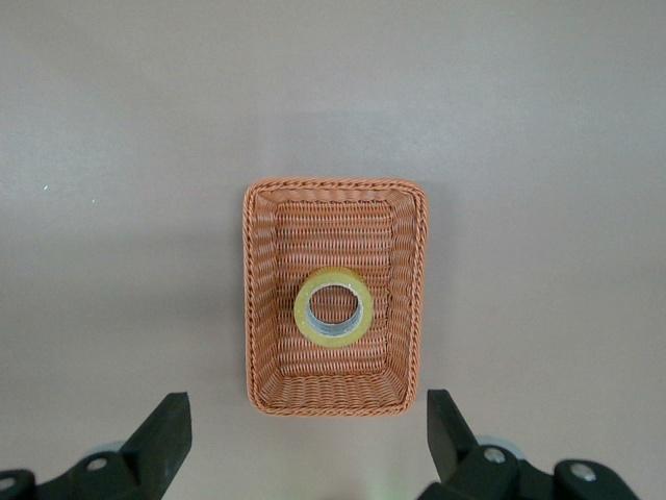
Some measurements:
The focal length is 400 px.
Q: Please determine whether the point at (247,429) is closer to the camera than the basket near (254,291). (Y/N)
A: N
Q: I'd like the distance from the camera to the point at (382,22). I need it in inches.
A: 21.6 inches
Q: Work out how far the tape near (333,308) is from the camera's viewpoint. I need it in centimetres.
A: 61.8 centimetres
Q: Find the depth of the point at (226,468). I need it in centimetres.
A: 66.5 centimetres
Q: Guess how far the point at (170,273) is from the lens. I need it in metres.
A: 0.609 metres
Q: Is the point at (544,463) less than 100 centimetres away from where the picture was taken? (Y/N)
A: Y
